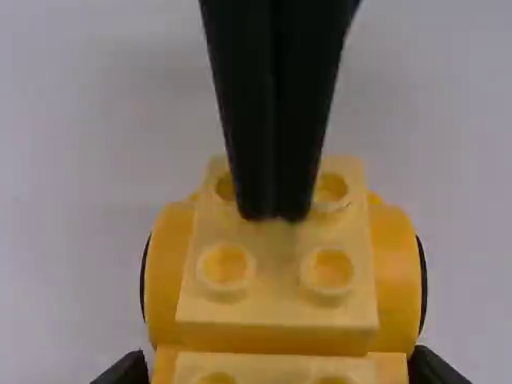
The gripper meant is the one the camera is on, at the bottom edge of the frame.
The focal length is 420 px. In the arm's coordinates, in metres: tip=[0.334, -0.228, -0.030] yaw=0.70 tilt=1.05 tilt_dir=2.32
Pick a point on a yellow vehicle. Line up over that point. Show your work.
Yellow vehicle: pixel (277, 324)
Going straight down, the gripper lands at: (277, 372)
Error right in the image ~ 0.003 m
Error up in the image ~ -0.003 m
Image right, in the arm's axes = (cos(yaw), sin(yaw)) = (cos(0.70), sin(0.70)) = (0.765, 0.644)
Image up, in the arm's axes = (-sin(yaw), cos(yaw)) = (-0.644, 0.765)
Move = error right * image right + error up * image up = 0.003 * (0.765, 0.644) + (-0.003) * (-0.644, 0.765) = (0.004, 0.000) m
New position = tip + move = (0.334, -0.228) + (0.004, 0.000) = (0.338, -0.228) m
Length of the move = sqrt(0.004**2 + 0.000**2) = 0.004 m
Lined up before the move (within 0.02 m)? 0.004 < 0.02, so yes
